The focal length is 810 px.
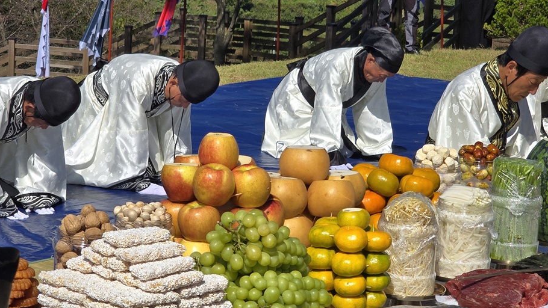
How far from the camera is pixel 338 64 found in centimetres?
655

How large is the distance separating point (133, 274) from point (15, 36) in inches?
789

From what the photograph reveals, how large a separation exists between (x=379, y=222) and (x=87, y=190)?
3.22 m

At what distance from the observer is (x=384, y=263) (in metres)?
2.86

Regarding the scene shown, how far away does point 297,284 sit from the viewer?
8.35ft

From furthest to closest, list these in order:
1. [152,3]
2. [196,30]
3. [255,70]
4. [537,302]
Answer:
1. [152,3]
2. [196,30]
3. [255,70]
4. [537,302]

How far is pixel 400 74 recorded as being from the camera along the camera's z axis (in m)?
11.4

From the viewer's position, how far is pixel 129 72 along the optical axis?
5.88 meters

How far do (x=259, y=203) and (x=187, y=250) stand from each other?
1.02 feet

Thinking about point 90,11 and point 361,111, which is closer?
point 361,111

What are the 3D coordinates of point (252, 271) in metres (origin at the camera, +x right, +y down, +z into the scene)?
(-0.07, 0.38, 2.58)

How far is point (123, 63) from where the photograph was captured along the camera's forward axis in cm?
597

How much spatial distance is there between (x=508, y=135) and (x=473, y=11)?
831cm

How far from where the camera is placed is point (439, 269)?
324 cm

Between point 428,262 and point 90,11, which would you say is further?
point 90,11

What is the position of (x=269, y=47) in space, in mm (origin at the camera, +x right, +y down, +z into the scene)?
(-103, -2408, 18243)

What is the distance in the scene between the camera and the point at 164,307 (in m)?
2.20

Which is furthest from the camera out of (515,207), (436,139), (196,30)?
(196,30)

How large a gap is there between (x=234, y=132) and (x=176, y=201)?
4.75 meters

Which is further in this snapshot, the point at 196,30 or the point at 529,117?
the point at 196,30

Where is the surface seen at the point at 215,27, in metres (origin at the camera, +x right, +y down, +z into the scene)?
(-1.45, -3.11, 19.79)

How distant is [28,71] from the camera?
18.6 m

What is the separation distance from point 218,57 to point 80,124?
13007 millimetres
